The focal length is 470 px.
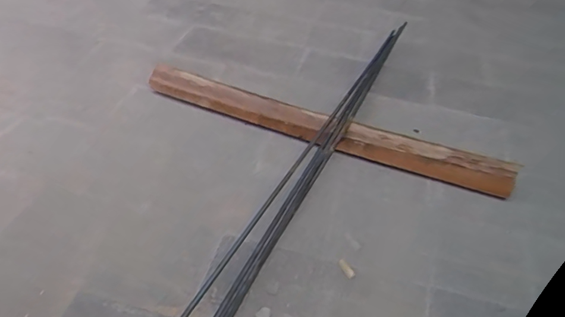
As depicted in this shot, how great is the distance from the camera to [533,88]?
1105 mm

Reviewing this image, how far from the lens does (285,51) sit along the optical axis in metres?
1.115

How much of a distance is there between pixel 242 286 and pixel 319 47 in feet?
2.542

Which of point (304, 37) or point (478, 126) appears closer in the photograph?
point (478, 126)

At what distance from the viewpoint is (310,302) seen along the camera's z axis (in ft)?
2.002

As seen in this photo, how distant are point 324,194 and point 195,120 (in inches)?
11.65

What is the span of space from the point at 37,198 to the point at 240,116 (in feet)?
1.228

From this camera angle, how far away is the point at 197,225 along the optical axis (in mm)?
697

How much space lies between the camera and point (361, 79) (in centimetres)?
101.1

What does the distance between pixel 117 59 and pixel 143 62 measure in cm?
6.4

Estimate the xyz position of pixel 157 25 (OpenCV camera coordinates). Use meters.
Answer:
(-0.330, -0.350, 1.228)

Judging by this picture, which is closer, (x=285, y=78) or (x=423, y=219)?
(x=423, y=219)

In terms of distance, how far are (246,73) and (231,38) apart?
0.129m

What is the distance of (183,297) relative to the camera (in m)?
0.613

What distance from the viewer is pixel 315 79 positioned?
1.066 m

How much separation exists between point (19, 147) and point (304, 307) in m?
0.537

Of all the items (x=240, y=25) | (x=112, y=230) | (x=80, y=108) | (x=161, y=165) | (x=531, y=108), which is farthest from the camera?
(x=240, y=25)

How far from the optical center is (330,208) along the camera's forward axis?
0.747 meters

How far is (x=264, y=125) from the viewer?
882 mm

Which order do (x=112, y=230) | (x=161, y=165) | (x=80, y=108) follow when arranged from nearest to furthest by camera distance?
(x=112, y=230)
(x=161, y=165)
(x=80, y=108)

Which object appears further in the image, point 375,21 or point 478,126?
point 375,21

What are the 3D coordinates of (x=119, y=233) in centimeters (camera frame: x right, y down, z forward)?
(-23.8, 10.9, 67.8)

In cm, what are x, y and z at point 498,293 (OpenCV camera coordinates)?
(30.1, 18.9, 65.1)
